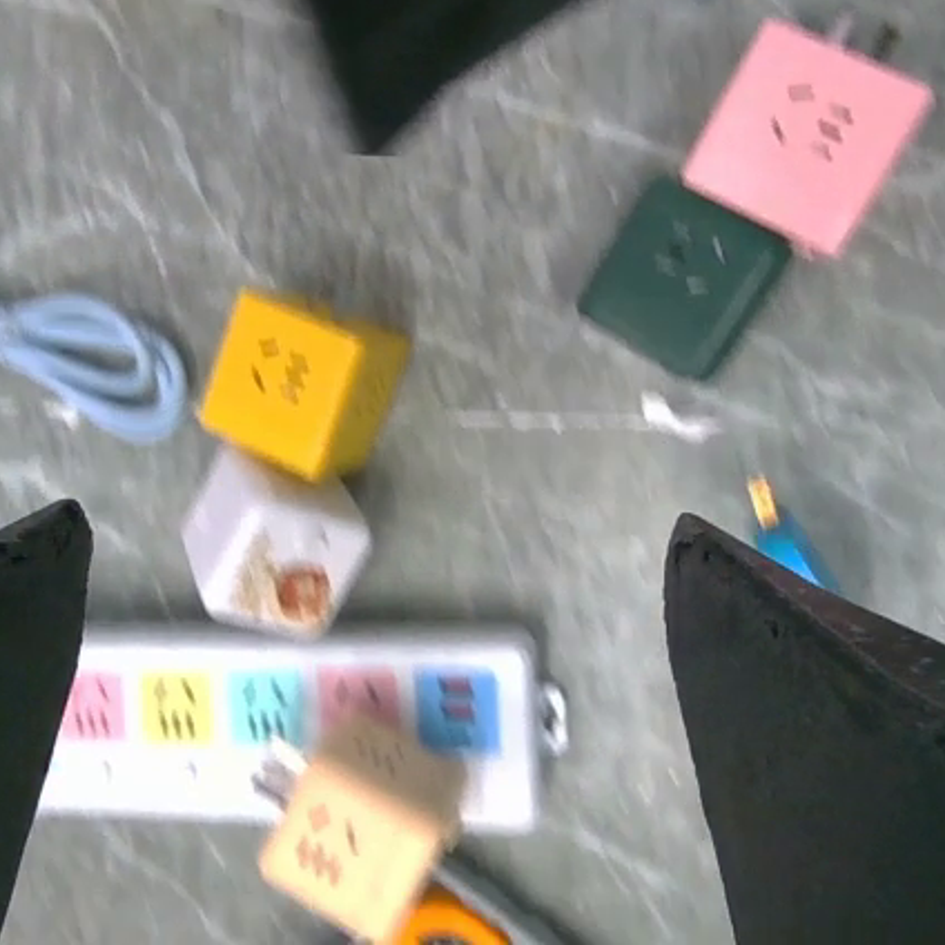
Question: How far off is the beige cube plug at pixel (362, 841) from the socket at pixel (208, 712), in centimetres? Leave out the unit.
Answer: 10.6

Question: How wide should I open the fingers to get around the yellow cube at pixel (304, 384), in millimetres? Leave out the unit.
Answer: 76

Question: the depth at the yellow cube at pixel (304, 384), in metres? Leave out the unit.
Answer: 0.378

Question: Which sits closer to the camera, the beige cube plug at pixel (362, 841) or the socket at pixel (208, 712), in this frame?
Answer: beige cube plug

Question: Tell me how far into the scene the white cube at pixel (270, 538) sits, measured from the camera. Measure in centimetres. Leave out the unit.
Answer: 37.5

